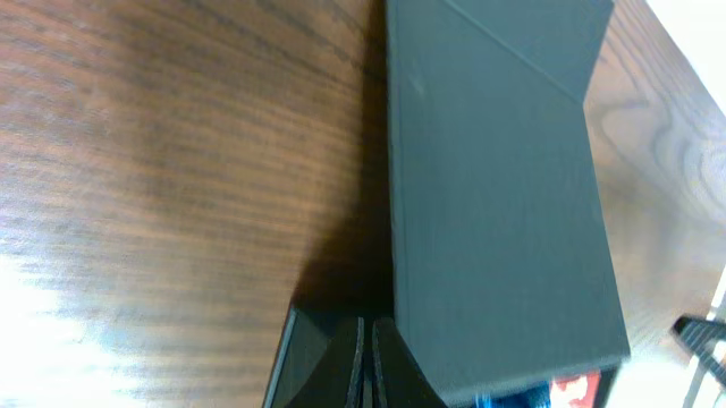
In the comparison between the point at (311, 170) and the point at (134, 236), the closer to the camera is the point at (134, 236).
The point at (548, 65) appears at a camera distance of 9.7 inches.
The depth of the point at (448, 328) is 5.4 inches.
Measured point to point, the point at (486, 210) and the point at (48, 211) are 6.5 inches apart.
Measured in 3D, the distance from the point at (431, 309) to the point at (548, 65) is 7.9 inches.
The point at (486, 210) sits 6.5 inches from the camera.
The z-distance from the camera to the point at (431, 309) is 5.2 inches.
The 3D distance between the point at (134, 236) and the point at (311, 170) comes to 2.9 inches.
